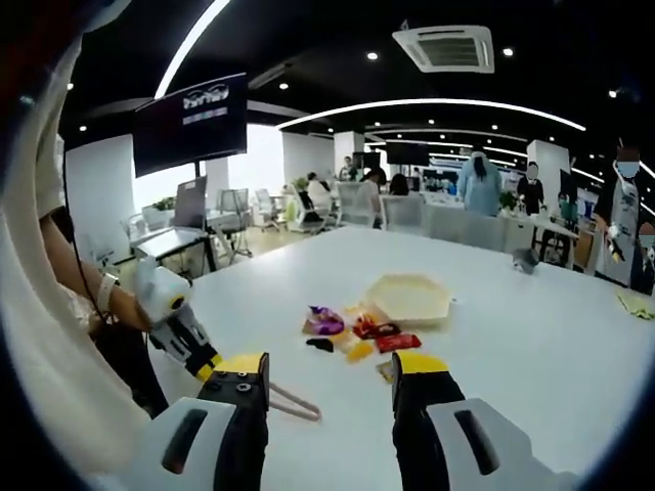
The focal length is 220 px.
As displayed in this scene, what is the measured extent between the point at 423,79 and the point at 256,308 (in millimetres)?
3834

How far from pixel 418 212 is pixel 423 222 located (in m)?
0.106

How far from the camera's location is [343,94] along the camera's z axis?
350.6 cm

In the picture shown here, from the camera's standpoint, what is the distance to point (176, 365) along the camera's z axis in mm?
285

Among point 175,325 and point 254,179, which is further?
point 254,179

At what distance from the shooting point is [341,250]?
89.2cm

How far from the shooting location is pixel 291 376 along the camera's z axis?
303 mm

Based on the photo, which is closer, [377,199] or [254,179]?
[377,199]

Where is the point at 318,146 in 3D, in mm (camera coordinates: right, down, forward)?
(-390, -3246, 6043)

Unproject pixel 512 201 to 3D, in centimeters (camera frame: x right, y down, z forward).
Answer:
(243.9, -70.6, 210.9)

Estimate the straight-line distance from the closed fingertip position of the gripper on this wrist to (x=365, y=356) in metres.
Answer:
0.256

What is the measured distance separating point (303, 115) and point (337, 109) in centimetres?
97.1

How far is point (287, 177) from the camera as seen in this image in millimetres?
5443

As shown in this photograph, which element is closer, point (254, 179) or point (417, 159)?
point (417, 159)

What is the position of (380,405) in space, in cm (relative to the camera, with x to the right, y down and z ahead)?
(6.9, 21.6, 24.6)

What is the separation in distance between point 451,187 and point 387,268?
18.943ft

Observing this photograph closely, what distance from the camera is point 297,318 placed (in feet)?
1.502

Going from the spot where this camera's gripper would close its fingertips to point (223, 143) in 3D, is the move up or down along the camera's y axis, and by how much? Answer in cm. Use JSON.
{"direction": "up", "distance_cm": 47.4}

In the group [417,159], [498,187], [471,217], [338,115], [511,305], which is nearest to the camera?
[511,305]

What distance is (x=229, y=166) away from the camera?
168.35 inches

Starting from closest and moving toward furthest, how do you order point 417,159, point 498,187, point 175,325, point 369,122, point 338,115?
point 175,325 < point 498,187 < point 417,159 < point 338,115 < point 369,122

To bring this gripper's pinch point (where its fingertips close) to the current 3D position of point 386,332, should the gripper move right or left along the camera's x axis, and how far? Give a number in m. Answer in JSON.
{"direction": "right", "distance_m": 0.094}

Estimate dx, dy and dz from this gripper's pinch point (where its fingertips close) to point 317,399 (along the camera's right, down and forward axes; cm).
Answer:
(-3.1, 15.7, 13.5)

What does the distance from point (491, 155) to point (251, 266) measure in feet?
21.900

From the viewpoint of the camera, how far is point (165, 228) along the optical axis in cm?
172.3

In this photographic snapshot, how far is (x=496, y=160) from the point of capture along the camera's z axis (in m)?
4.360

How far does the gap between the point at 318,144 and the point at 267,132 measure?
1.765m
